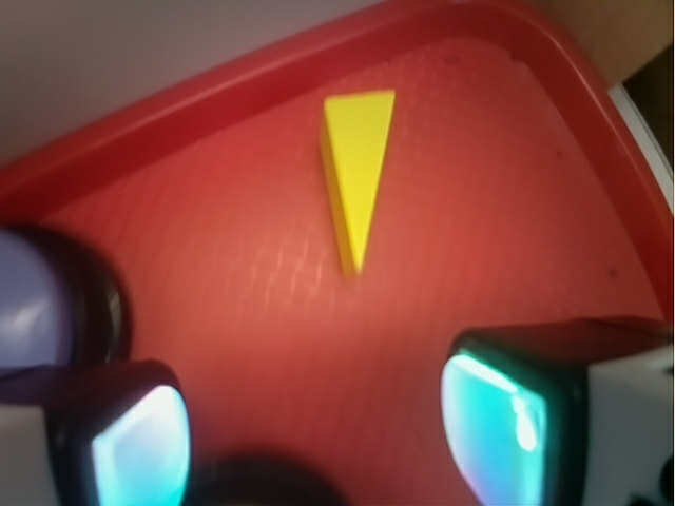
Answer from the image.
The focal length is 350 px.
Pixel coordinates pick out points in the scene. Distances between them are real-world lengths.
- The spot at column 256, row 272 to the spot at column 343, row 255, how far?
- 36 mm
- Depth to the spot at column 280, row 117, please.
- 154 mm
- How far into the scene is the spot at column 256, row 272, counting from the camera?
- 143 mm
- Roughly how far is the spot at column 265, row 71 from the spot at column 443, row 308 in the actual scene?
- 123 mm
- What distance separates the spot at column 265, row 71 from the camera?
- 139 mm
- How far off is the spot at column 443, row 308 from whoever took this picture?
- 146 mm
